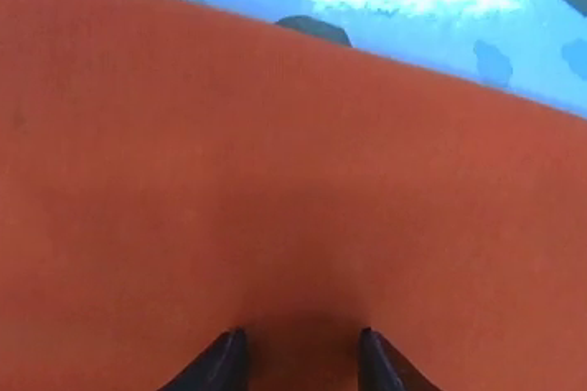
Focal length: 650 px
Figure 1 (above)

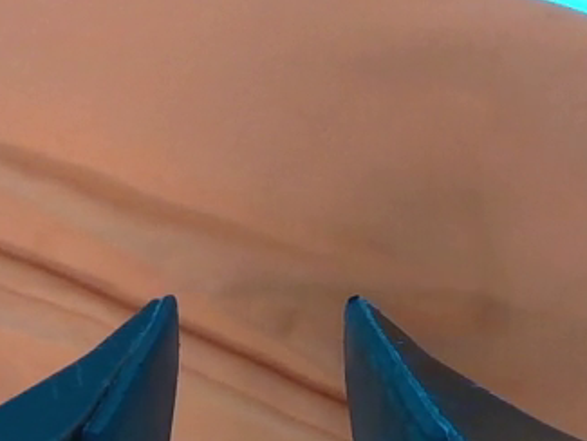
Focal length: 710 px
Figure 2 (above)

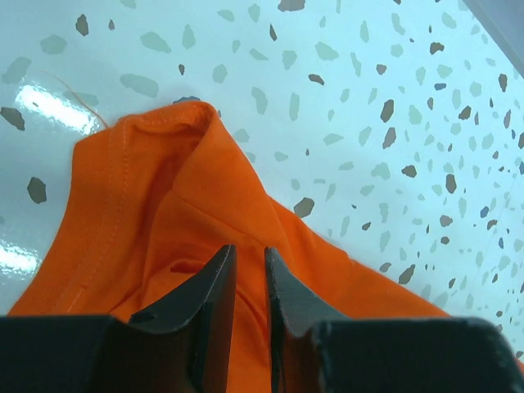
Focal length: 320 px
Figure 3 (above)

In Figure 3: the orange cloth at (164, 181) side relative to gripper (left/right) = left
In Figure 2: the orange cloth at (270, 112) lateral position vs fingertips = right: 0.1 inches
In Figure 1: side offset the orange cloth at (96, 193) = left: 1.8 inches
